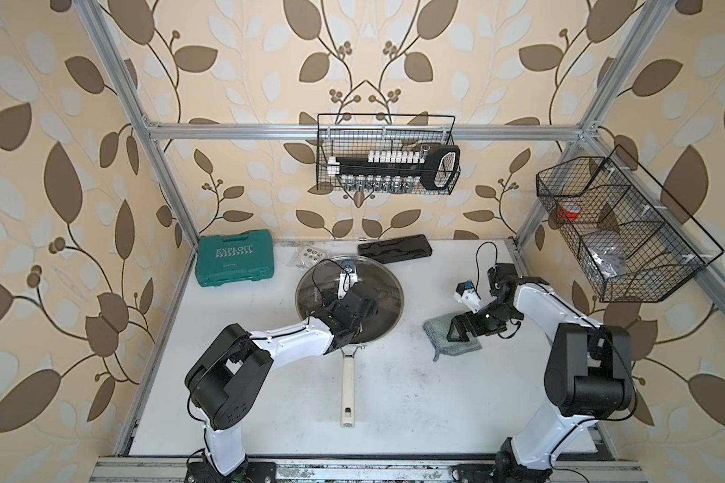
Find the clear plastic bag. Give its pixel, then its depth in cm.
(610, 260), 73.7 cm
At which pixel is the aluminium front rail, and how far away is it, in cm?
(115, 480), 76.5 cm
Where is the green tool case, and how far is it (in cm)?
(248, 254), 112.5 cm
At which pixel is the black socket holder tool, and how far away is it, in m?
(433, 167), 0.851 m
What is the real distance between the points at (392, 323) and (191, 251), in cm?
79.3
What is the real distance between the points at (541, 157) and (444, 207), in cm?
30.7
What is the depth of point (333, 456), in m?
0.813
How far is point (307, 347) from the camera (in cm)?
59.6
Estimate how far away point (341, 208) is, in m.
1.156
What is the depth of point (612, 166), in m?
0.811
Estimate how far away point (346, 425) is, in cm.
72.2
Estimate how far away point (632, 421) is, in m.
0.796
